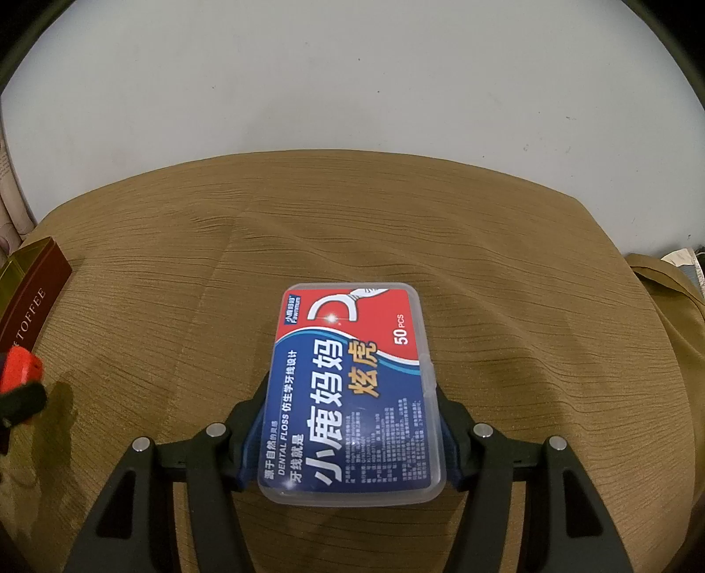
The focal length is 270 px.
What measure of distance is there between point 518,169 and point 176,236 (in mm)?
479

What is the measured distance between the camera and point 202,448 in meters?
0.064

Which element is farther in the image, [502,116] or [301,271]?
[502,116]

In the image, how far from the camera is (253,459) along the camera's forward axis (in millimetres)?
71

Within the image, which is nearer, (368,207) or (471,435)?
(471,435)

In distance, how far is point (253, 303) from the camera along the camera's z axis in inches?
6.28

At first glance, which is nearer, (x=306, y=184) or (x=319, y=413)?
(x=319, y=413)

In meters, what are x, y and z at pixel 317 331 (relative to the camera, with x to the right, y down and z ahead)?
(-0.012, 0.011, 0.104)

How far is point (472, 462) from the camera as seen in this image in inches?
2.57

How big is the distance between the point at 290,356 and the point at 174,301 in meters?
0.133

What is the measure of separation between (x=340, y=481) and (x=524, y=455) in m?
0.060

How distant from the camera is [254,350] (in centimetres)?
13.7

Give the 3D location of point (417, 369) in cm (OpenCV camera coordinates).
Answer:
(2.5, 2.4, 9.3)

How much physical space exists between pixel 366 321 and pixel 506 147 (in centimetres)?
38.2

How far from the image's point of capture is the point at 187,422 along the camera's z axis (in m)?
0.109

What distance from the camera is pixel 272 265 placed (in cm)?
18.3

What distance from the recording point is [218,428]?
7.4 centimetres
